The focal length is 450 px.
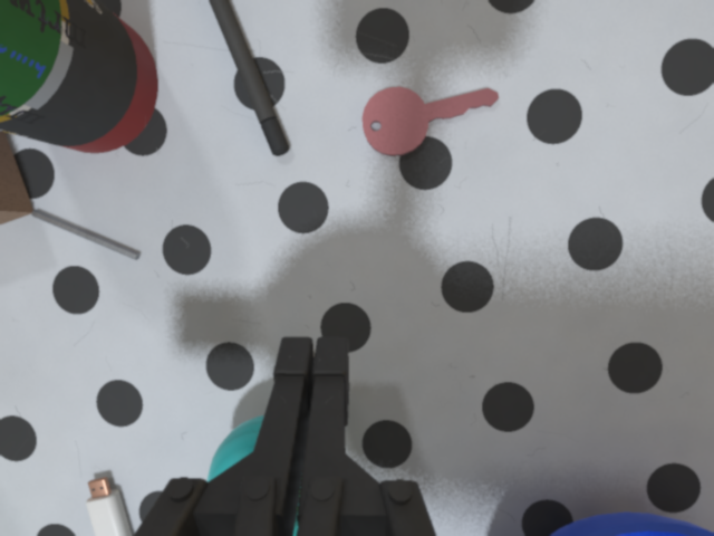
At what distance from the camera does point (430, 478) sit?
0.179 metres

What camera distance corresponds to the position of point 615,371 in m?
0.171

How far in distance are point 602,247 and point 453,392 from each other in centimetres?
7.9

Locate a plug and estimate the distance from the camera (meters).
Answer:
[106,509], 0.182 meters

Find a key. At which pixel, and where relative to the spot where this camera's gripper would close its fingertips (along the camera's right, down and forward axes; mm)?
(413, 116), offset (33, -84, 31)

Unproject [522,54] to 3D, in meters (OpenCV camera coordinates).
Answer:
(0.061, -0.078, 0.164)

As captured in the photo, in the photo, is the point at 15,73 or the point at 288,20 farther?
the point at 288,20

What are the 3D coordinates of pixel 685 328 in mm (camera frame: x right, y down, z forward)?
(123, 23, 168)

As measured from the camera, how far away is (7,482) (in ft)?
0.629

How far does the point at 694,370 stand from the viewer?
0.169m

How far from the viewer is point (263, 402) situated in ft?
0.595

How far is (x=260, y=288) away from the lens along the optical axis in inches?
7.00

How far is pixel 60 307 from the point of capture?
184 millimetres

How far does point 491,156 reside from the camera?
16.8 centimetres

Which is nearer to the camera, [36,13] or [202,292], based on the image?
[36,13]

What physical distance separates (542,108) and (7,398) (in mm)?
244

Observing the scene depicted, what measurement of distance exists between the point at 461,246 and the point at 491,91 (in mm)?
57

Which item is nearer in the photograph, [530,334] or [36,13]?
[36,13]

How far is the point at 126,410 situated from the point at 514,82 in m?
0.200
